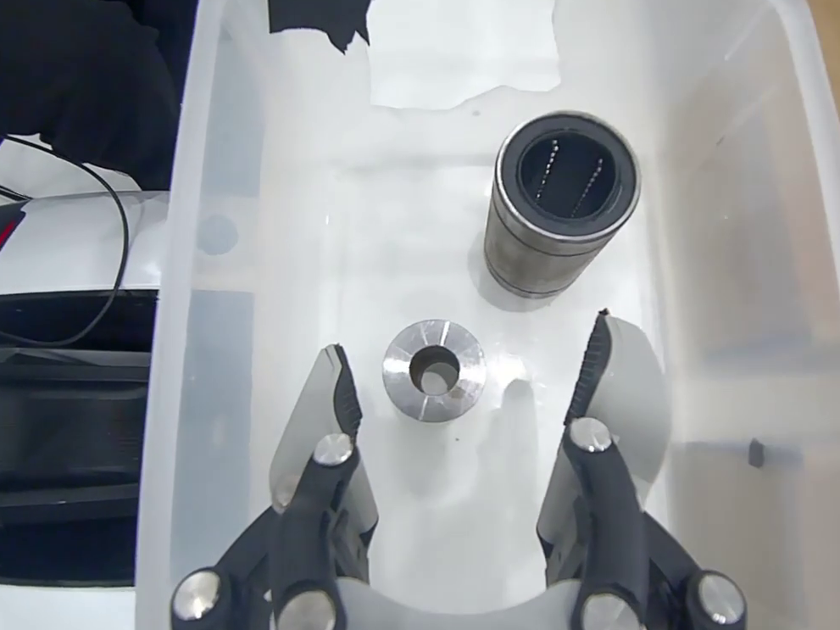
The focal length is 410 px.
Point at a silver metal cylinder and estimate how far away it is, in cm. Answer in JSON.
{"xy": [568, 182], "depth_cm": 15.8}
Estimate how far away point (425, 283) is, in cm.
20.5
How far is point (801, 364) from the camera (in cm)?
12.3
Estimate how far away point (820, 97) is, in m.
0.117
